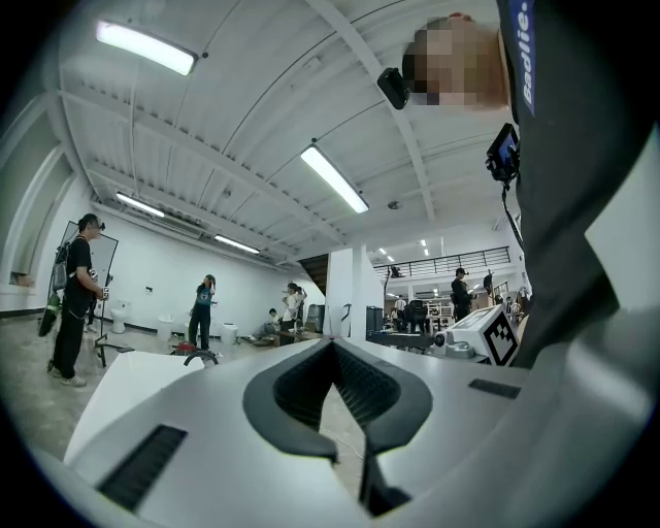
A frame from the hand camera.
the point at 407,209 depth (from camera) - 2.567 m
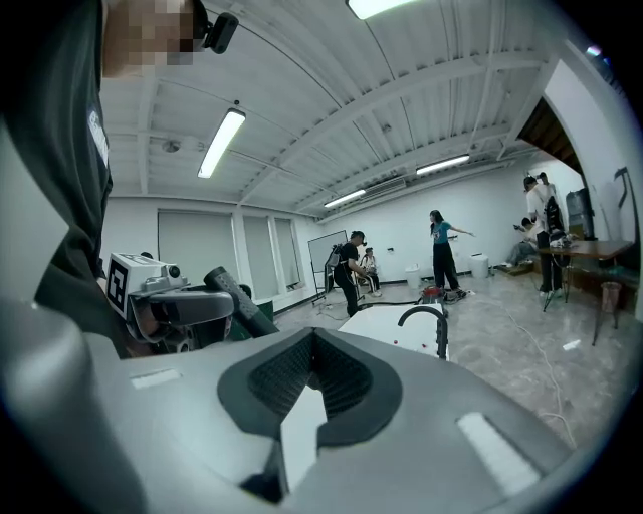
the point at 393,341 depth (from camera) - 1.133 m
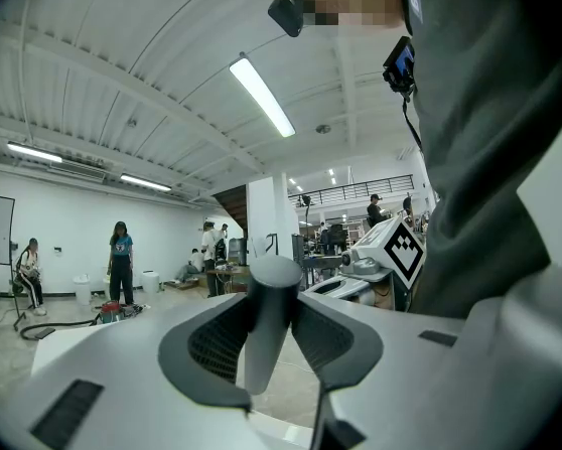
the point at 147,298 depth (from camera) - 2.553 m
